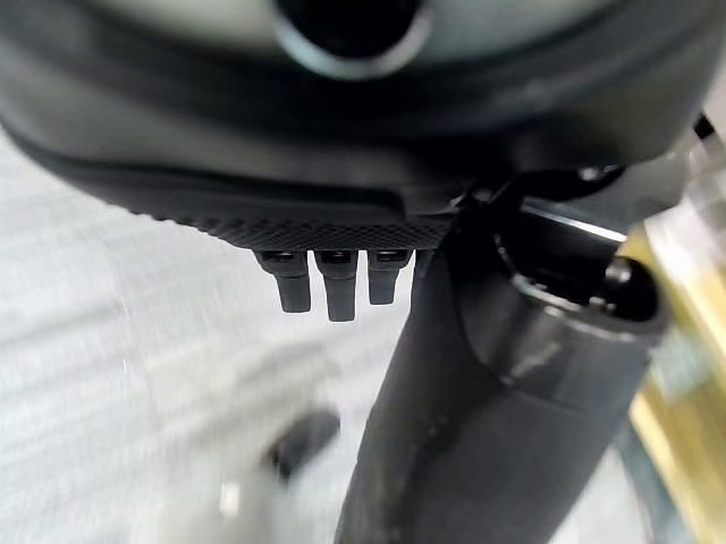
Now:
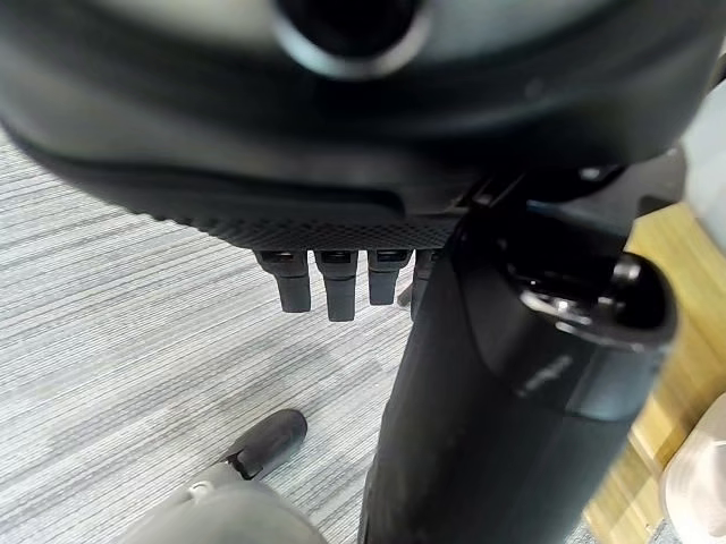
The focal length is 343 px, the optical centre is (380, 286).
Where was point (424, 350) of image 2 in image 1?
on the gripper
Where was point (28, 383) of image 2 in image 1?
[217, 319]
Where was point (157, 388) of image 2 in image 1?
[315, 340]
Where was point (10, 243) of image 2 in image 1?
hidden
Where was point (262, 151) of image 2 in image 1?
on the gripper
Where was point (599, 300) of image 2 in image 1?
on the gripper
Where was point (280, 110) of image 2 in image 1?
on the gripper
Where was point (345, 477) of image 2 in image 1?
hidden
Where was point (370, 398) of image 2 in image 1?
hidden
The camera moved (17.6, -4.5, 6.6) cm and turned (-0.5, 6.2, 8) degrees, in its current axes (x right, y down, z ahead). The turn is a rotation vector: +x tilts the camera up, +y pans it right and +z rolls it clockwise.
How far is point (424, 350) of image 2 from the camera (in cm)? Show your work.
In image 1: it moves with the camera, so can't triangulate
Estimated depth ≈ 6.4 cm
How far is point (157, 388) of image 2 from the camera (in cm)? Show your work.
In image 1: (315, 340)
Lens distortion: small
Corrected for the turn = (315, 340) rotated by (0.5, -6.2, -8) degrees = (284, 350)
Disparity in x = 284 − 157 = 127 px
Pixels from centre = 284 − 380 = -96 px
Depth = (focal length × move right − pixels from centre × move ahead) ÷ disparity = (343 × 17.6 − (-96) × 6.6) ÷ 127 = (6036.8 − (-633.6)) ÷ 127 = 6670.4 ÷ 127 = 52.5 cm
